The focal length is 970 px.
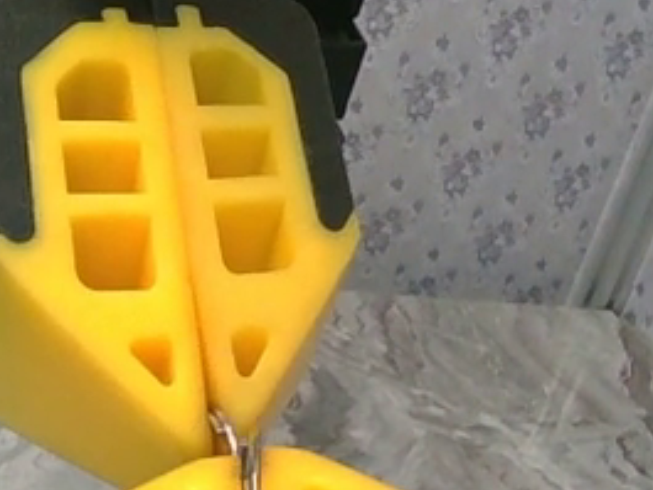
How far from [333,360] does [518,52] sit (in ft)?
1.021

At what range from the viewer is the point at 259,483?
0.086 meters

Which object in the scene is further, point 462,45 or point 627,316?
point 627,316

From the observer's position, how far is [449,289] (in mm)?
922

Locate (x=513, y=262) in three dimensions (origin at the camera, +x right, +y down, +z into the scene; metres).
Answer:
(0.174, 0.014, 0.930)

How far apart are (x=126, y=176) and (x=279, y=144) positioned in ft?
0.072

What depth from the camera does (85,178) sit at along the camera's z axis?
0.126 metres

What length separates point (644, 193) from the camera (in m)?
0.911

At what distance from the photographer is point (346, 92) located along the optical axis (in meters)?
0.191

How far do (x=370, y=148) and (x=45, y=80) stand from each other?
27.57 inches

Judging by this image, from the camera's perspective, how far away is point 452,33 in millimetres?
790

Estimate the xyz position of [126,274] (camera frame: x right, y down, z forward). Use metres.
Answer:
(-0.026, 0.004, 0.126)

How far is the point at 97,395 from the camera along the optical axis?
11.5 centimetres

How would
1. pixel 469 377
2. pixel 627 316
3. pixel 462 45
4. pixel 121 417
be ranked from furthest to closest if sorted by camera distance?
pixel 627 316
pixel 462 45
pixel 469 377
pixel 121 417

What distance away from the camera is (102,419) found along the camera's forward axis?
11.7 cm

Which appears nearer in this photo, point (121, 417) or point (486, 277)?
point (121, 417)

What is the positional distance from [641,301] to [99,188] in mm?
870

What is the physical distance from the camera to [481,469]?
25.39 inches

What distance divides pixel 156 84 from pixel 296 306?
0.121 ft

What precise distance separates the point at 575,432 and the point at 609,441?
26 millimetres

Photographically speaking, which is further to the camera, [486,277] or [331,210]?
[486,277]

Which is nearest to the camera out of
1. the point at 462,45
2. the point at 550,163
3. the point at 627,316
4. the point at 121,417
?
the point at 121,417

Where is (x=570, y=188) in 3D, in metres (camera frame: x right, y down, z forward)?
(0.223, -0.054, 0.907)
